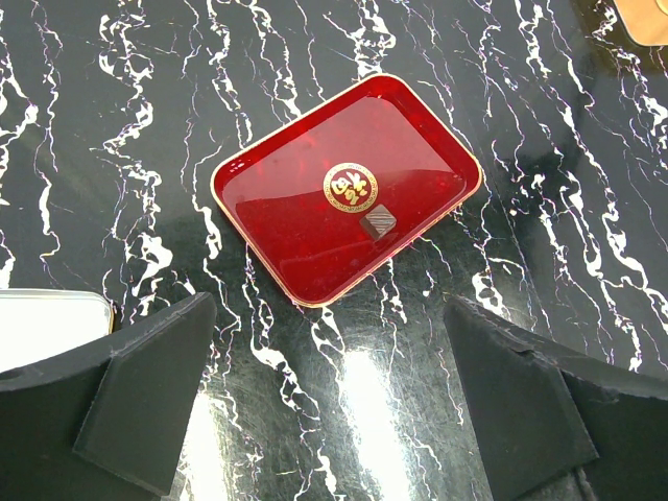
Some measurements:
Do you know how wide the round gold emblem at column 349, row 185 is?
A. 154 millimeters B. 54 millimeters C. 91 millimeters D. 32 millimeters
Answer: B
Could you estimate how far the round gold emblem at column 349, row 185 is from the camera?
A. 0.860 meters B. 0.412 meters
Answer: B
